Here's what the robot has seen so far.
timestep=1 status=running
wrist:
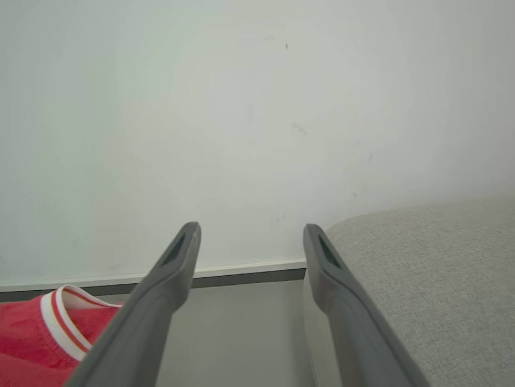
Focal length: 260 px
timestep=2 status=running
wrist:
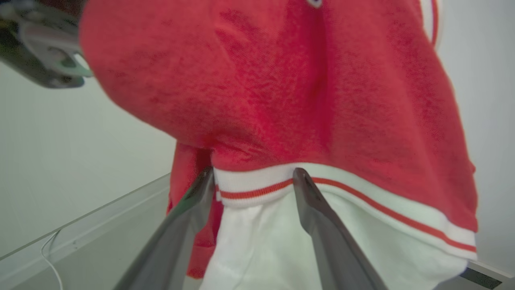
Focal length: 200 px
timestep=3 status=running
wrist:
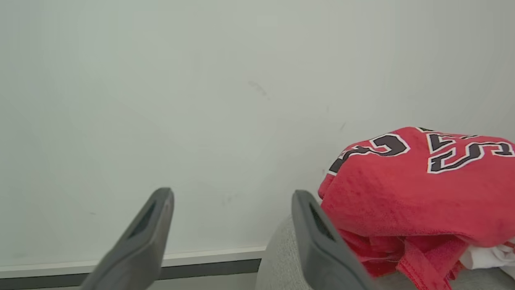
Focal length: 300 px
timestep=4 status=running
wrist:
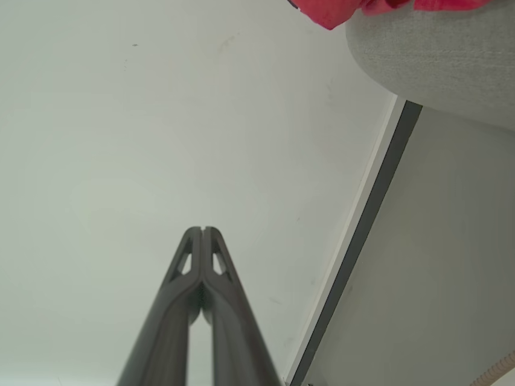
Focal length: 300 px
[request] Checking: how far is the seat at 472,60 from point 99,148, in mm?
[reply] 585
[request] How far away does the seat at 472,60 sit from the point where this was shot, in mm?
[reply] 224
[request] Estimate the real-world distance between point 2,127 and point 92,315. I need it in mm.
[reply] 541
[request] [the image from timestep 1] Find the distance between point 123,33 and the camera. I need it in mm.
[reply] 513
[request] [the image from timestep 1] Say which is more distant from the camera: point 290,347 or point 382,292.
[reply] point 290,347
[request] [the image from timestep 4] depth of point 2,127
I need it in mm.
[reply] 513
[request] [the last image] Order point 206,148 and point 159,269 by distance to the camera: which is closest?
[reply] point 206,148
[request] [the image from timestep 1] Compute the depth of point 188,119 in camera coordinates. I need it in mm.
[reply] 576
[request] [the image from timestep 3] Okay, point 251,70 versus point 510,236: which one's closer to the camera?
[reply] point 510,236
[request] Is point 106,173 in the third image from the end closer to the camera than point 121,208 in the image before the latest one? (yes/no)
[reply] yes
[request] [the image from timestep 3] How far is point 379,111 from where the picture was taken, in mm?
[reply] 583
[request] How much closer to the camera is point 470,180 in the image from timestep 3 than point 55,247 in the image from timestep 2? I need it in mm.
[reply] 227
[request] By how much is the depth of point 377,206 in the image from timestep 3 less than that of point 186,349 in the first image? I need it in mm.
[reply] 367
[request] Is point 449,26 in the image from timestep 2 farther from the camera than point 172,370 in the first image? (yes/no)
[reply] no
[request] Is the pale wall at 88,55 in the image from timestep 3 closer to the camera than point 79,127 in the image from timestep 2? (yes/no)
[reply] no
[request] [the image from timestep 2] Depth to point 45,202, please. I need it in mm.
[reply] 409
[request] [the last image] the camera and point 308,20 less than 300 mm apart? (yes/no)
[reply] no
